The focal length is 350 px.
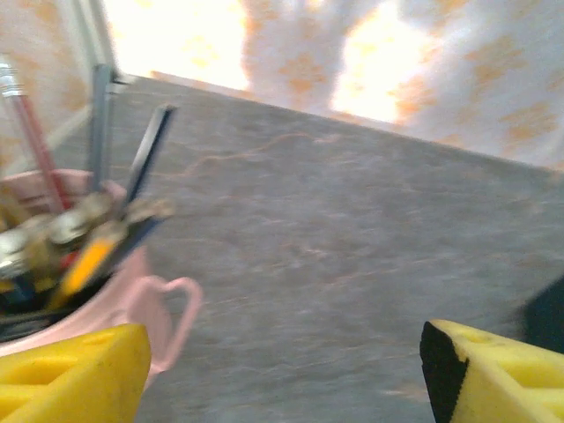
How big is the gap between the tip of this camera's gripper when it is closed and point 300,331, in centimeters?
16.9

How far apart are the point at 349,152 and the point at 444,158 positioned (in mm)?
117

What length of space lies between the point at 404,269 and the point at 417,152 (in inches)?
7.04

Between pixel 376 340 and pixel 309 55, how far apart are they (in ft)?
1.121

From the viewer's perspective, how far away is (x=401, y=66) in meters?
0.413

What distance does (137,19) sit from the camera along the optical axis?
45.6cm

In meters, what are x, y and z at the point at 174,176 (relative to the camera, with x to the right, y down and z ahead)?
(-0.104, -0.036, 0.351)

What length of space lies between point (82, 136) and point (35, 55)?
122 mm

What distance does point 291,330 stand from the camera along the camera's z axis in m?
0.253

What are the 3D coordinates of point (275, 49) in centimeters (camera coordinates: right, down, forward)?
(-0.3, -20.6, 43.7)

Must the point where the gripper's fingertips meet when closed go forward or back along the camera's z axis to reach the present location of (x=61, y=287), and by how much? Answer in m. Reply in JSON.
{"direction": "forward", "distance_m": 0.034}

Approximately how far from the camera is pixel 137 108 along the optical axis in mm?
426

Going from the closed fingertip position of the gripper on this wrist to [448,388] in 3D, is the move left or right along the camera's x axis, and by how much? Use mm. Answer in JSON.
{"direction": "right", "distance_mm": 38}

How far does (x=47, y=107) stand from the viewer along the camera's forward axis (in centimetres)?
43.4

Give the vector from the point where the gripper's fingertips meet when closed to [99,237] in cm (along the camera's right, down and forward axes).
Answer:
(-5.2, -2.8, 0.4)

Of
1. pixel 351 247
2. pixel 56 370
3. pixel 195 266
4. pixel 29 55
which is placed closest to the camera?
pixel 56 370

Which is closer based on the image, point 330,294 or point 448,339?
point 448,339

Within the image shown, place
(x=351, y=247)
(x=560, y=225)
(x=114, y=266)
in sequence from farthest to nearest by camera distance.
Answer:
(x=560, y=225) > (x=351, y=247) > (x=114, y=266)

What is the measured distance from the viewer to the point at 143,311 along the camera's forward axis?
0.162 metres

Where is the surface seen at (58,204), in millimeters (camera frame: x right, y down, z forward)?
(-113, -4, 178)

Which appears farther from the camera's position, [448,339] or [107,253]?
[107,253]

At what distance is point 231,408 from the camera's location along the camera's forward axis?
215 millimetres

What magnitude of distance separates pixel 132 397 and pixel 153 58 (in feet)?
1.639

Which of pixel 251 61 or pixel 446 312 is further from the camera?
pixel 251 61

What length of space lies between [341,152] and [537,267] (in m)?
0.221

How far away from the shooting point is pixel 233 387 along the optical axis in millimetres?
224

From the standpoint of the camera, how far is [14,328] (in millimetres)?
124
